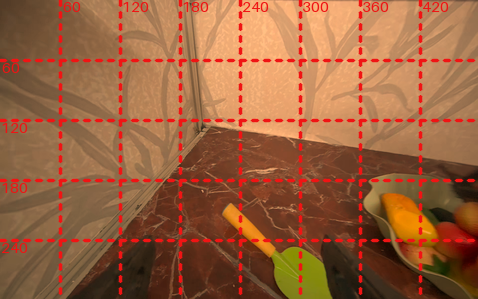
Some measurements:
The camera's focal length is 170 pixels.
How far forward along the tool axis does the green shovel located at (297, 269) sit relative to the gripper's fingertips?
Approx. 3.4 inches.
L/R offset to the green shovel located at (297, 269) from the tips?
Right: 3.6 inches.
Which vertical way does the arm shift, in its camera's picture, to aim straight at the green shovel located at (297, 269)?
Down.
